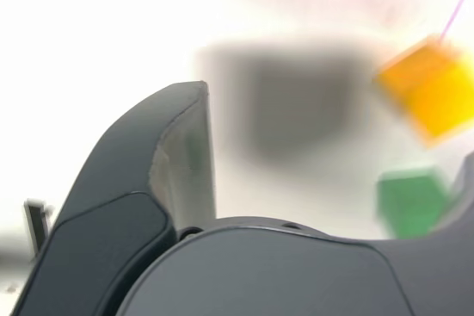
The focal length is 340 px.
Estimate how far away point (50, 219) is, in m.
0.328
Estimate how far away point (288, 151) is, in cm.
26.2
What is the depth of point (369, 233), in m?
0.292
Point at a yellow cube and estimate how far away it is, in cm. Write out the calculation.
Location: (431, 81)
Opposite edges: (408, 52), (465, 125)
Apparent size = √((465 - 408)² + (125 - 52)²) = 93 px
True size ≈ 5.6 cm
Distance = focal length × true size / apparent size = 340 × 5.6 / 93 = 20.5 cm
